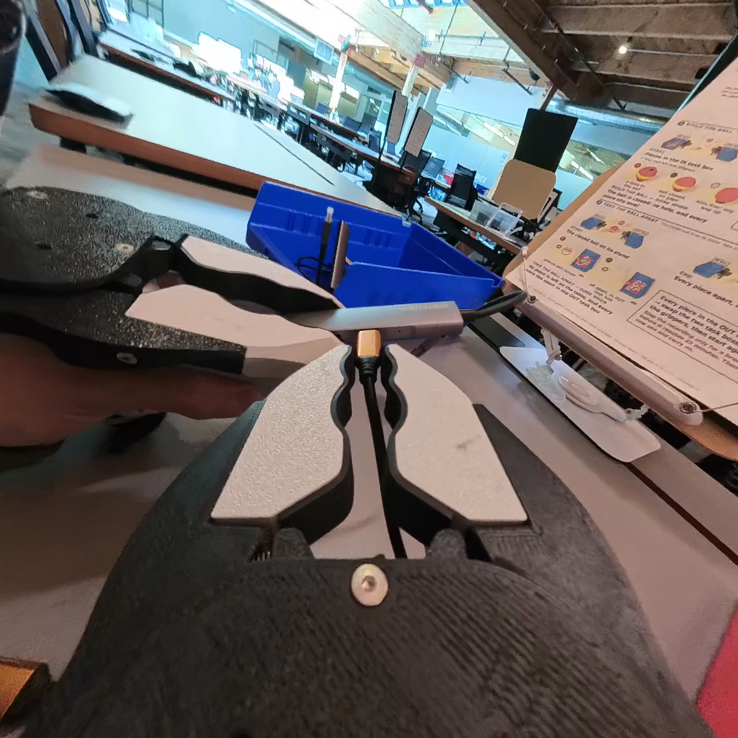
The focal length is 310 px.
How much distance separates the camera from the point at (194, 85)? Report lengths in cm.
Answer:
The range from the camera to the point at (194, 85) is 212.9cm.
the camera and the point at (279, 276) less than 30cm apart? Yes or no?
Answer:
yes
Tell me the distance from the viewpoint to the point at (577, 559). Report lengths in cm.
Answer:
The z-distance from the camera to the point at (577, 559) is 5.7cm.
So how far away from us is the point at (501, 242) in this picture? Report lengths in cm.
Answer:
The range from the camera to the point at (501, 242) is 174.4cm.
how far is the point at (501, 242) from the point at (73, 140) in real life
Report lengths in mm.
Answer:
The Euclidean distance from the point at (73, 140) to the point at (501, 242) measures 1775mm.
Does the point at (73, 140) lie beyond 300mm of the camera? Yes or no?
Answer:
yes
